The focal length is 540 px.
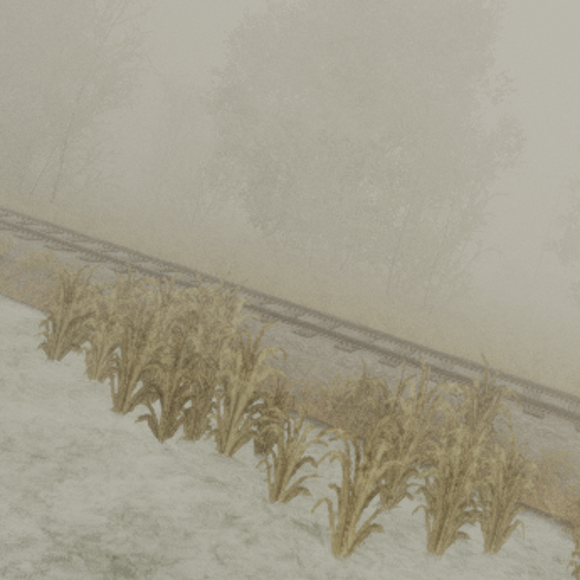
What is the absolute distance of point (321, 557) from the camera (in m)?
6.17

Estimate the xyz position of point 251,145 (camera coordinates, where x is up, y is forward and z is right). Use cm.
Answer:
(734, 2727, -176)

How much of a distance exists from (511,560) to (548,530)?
45.2 inches

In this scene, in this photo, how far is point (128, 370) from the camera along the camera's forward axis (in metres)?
8.07

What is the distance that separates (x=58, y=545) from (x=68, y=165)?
22327mm

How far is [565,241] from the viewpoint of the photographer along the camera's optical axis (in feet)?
94.9

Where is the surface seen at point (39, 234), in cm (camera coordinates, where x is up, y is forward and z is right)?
(152, 1515, -635)

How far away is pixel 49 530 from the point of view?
5.85 metres

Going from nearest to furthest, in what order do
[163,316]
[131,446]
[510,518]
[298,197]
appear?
[510,518] → [131,446] → [163,316] → [298,197]

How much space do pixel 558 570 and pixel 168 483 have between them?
5.03 m

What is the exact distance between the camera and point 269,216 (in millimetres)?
25112

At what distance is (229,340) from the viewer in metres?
9.96

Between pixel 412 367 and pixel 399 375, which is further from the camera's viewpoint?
pixel 412 367

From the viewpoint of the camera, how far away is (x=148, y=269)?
1375cm

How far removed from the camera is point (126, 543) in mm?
5860

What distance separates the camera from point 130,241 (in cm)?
2028

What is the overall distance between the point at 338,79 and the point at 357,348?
49.6 feet

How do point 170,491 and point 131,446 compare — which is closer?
point 170,491

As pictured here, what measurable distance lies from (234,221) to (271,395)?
3030cm

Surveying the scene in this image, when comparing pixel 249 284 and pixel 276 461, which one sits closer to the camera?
pixel 276 461

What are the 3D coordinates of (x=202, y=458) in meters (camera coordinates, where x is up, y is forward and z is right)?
(-2.27, 7.81, -1.12)

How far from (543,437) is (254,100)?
1002 inches

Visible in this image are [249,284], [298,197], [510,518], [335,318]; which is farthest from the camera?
[298,197]
